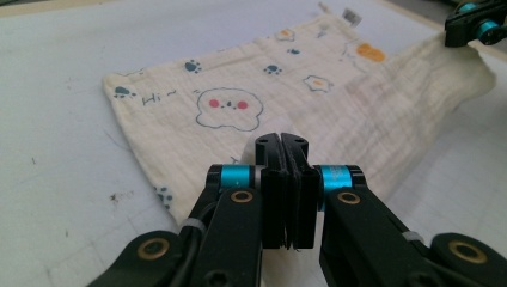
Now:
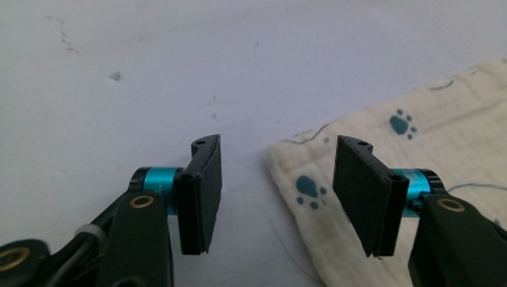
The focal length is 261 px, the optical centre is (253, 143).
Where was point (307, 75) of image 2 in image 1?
[135, 46]
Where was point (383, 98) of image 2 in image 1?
[183, 55]
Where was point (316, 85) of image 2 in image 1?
[139, 51]
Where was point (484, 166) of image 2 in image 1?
[237, 82]
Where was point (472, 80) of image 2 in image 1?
[244, 46]
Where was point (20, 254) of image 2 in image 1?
on the gripper
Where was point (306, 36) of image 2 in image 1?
[138, 26]
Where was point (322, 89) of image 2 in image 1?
[143, 52]
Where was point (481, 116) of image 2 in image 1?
[243, 61]
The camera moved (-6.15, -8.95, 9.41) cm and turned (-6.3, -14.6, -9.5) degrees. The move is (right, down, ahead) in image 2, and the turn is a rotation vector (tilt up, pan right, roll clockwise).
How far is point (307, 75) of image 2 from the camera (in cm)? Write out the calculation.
In image 1: (135, 46)
Lens distortion: small
Corrected for the turn = (135, 46) rotated by (6.3, 14.6, 9.5) degrees = (223, 7)
Shift in x = 223 - 307 = -84 px
Pixels from centre = 223 - 253 = -30 px
Depth = (focal length · move right - pixels from centre · move ahead) / shift = (261 · (-6.15) - (-30) · 9.41) / (-84) = (-1605.15 - (-282.3)) / (-84) = -1322.85 / (-84) = 15.7 cm
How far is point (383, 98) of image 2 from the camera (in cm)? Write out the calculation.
In image 1: (183, 55)
Lens distortion: small
Corrected for the turn = (183, 55) rotated by (6.3, 14.6, 9.5) degrees = (267, 20)
Shift in x = 267 - 383 = -116 px
Pixels from centre = 267 - 253 = 14 px
Depth = (focal length · move right - pixels from centre · move ahead) / shift = (261 · (-6.15) - 14 · 9.41) / (-116) = (-1605.15 - 131.74) / (-116) = -1736.89 / (-116) = 15.0 cm
